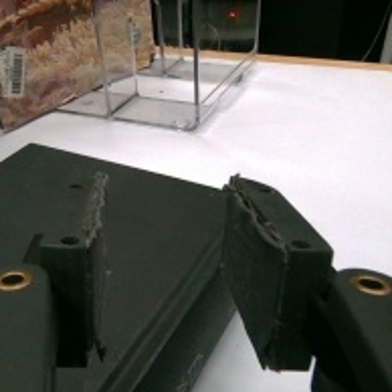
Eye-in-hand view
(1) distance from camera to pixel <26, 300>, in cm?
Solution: Around 6.4 cm.
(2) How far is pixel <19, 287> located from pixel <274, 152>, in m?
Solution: Approximately 0.265 m.
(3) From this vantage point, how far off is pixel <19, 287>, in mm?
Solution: Close to 66 mm.
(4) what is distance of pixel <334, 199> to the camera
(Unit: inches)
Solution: Approximately 10.6 in.
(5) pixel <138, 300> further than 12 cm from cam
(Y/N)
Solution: Y.
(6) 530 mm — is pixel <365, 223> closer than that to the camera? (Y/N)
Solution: Y.
